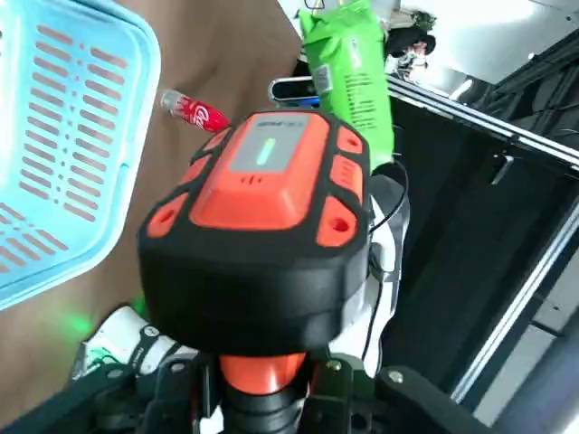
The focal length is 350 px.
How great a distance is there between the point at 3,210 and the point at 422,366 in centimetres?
147.6

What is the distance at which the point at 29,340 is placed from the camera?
2.243 ft

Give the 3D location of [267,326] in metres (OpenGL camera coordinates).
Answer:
(-0.006, -0.025, -0.083)

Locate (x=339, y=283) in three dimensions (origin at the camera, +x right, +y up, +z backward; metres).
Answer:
(0.012, -0.015, -0.083)

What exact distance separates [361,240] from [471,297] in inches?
56.72

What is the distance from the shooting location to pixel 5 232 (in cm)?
43.4

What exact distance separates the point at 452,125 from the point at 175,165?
3.143ft

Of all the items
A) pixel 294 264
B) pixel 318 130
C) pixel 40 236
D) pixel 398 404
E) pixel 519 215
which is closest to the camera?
pixel 294 264

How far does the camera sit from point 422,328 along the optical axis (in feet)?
4.624

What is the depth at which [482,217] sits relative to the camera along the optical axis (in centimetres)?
126.9

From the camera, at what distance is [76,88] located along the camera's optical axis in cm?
43.5

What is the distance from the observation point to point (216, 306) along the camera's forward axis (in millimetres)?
83

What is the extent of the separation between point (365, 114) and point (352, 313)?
280mm

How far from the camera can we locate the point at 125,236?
83.2cm

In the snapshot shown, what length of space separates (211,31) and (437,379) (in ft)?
4.833

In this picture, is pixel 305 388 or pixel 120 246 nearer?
pixel 305 388

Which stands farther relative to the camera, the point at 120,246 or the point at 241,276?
the point at 120,246

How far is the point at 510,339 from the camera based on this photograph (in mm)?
1335

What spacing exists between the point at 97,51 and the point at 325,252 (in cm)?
46.1

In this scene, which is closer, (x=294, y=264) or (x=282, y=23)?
(x=294, y=264)

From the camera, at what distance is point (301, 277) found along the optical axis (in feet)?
0.260

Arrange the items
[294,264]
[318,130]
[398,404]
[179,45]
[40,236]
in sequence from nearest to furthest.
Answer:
1. [294,264]
2. [398,404]
3. [318,130]
4. [40,236]
5. [179,45]

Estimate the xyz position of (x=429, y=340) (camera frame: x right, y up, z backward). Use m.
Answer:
(0.558, -0.478, -1.409)
